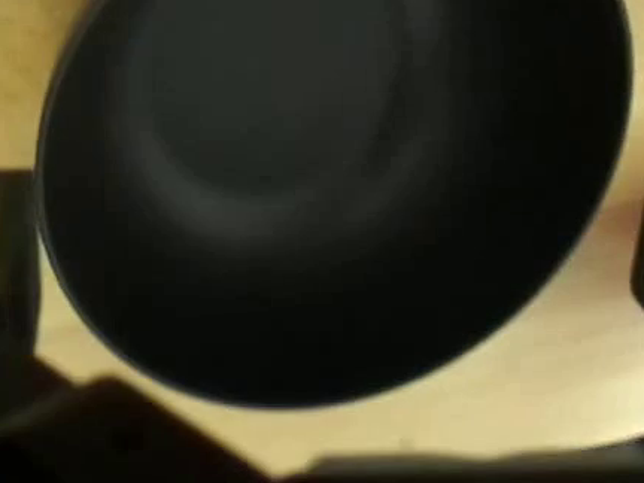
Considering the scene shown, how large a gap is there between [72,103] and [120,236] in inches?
2.02

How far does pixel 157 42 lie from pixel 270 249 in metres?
0.078

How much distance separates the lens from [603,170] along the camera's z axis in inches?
12.89

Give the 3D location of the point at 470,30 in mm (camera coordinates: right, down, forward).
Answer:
(44, -64, 338)

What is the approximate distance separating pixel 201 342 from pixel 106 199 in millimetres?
51

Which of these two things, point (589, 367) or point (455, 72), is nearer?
point (455, 72)

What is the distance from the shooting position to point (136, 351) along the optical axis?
296mm

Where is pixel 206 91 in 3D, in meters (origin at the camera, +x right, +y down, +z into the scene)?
(-0.036, -0.047, 0.336)

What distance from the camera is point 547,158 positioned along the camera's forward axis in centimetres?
33.9

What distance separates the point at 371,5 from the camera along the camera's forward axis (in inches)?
13.36

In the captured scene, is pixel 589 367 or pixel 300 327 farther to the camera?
pixel 589 367

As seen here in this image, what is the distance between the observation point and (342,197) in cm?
36.3

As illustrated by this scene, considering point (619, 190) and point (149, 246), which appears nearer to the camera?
point (149, 246)

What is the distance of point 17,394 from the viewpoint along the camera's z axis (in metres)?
0.096

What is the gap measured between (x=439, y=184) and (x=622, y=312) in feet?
0.364

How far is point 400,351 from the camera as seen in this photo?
34.3 cm

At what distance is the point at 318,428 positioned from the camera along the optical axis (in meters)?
0.410
